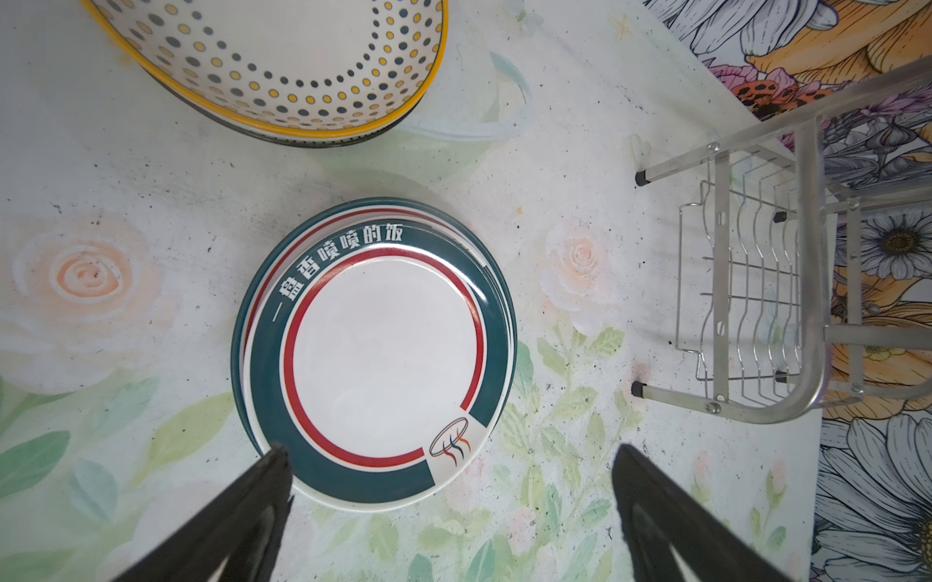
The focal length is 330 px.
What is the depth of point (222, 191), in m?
0.22
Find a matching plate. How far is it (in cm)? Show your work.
Pixel: (376, 342)
Edge pixels: (271, 253), (479, 449)
Span in pixels = sqrt((479 - 271)^2 + (449 - 253)^2) = 286 px
Physical span ≈ 19.3 cm
Distance from the camera = focal length * physical span / span in pixels = 330 * 19.3 / 286 = 22.3 cm
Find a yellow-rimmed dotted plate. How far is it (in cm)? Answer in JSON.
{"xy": [302, 71], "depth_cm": 21.5}
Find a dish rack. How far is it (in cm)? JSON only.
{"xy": [762, 338], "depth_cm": 47.9}
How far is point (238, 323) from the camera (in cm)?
19.3
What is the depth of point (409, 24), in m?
0.24
